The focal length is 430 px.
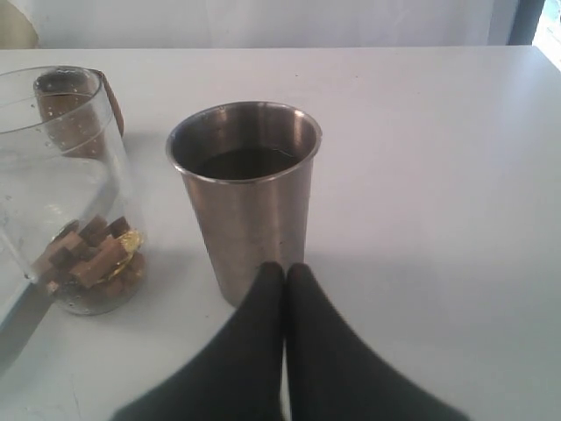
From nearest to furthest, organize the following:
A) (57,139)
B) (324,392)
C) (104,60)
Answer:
(324,392) < (57,139) < (104,60)

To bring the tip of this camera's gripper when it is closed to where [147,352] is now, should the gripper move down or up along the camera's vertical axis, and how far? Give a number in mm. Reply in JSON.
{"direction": "down", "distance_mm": 69}

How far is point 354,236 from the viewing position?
35.4 centimetres

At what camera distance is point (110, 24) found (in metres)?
0.749

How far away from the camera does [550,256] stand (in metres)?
0.328

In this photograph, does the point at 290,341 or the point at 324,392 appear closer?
the point at 324,392

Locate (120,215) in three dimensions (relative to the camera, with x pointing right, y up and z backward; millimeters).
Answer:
(-102, -15, -280)

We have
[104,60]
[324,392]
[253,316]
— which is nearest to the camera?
[324,392]

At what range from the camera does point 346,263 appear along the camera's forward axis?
33.0 centimetres

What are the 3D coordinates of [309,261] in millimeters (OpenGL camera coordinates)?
(24, -54, -334)

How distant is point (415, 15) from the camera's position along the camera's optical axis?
68.1cm

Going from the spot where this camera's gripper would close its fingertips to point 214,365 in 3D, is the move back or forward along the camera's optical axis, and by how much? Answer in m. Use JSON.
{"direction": "back", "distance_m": 0.050}

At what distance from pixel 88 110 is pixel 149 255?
6.00 inches

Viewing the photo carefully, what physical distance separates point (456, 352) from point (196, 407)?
0.255 meters

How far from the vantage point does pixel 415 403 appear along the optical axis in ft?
0.197

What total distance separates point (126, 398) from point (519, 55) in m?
0.653

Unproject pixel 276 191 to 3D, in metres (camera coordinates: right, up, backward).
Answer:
(-0.001, 0.000, -0.223)

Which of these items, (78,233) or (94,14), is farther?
(94,14)

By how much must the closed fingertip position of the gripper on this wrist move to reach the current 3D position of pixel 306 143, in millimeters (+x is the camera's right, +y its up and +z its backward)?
(15, 63, -140)

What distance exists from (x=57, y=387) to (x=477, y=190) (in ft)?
1.175

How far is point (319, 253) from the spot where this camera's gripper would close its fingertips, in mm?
223

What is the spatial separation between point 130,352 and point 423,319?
0.193 metres

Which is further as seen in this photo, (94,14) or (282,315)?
(94,14)

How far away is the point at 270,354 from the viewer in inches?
3.03

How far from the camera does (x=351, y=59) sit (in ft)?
2.138

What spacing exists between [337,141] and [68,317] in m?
0.303

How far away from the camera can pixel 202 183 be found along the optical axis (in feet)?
0.717
